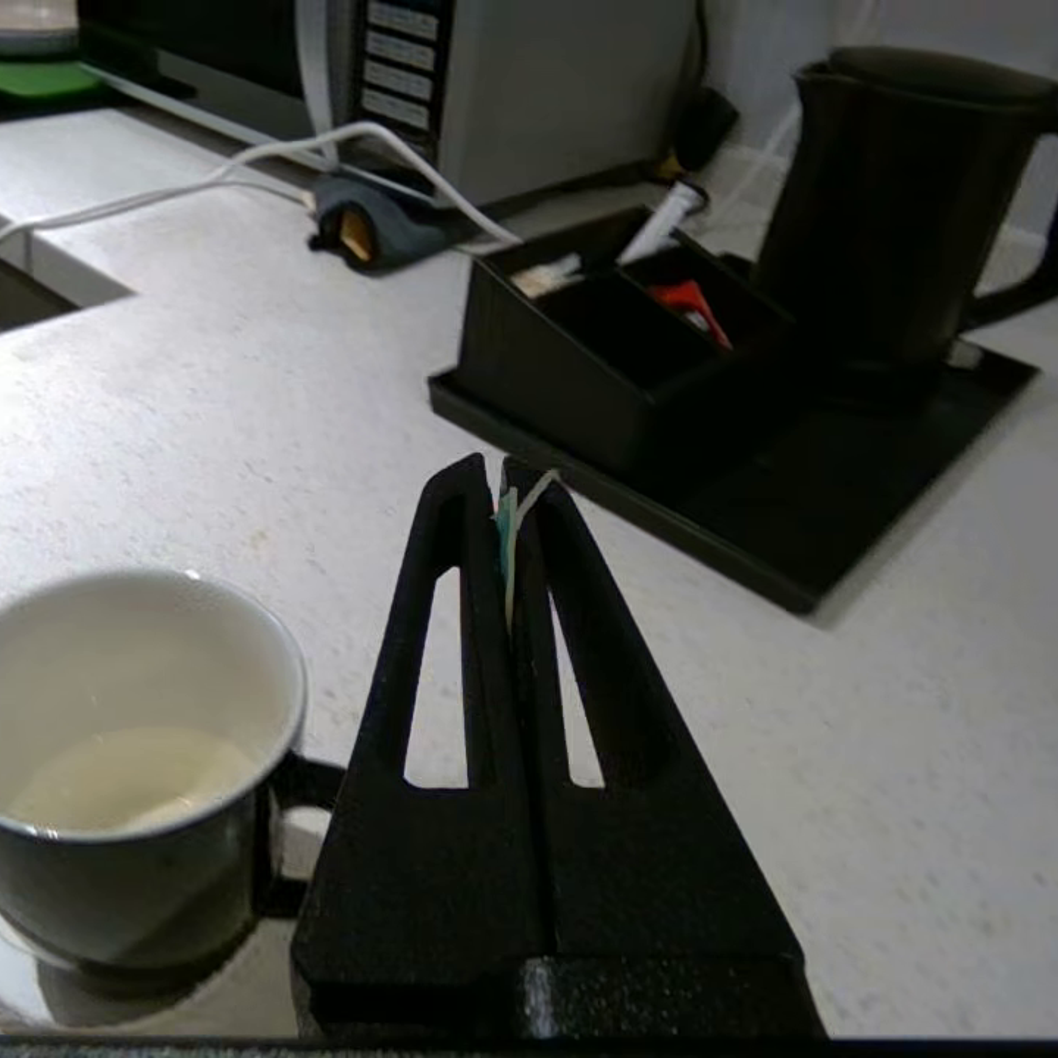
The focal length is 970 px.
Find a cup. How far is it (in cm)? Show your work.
Position in the image: (112, 707)
Opposite edges: (70, 581), (204, 973)
Apparent size = sqrt((204 - 70)**2 + (973 - 581)**2) = 414 px
Real size ~ 11.1 cm
Distance from the camera = focal length * real size / apparent size = 970 * 11.1 / 414 = 26.0 cm
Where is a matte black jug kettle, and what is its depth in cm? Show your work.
Position in the image: (929, 122)
Opposite edges: (901, 378), (969, 60)
Apparent size = sqrt((969 - 901)**2 + (378 - 60)**2) = 325 px
Real size ~ 17.1 cm
Distance from the camera = focal length * real size / apparent size = 970 * 17.1 / 325 = 51.0 cm
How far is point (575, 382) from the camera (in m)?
0.461
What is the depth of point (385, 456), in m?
0.492
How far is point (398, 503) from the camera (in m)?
0.463
